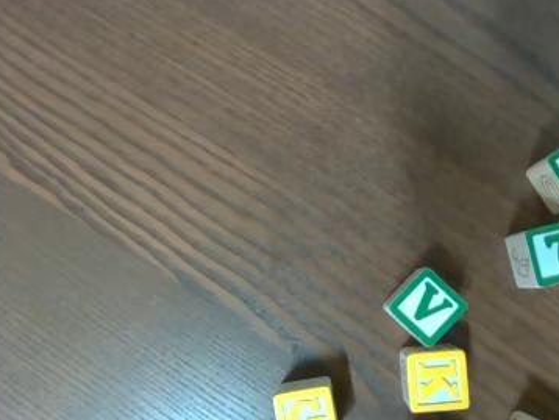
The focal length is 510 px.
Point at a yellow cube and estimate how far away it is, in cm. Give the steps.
Position in the image: (303, 398)
Endpoints: (277, 419), (334, 410)
Apparent size = √((334 - 277)² + (419 - 410)²) = 58 px
True size ≈ 3.0 cm
Distance from the camera = focal length × true size / apparent size = 510 × 3.0 / 58 = 26.4 cm
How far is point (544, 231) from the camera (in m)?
0.258
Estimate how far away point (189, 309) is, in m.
0.295
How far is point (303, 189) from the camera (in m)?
0.294
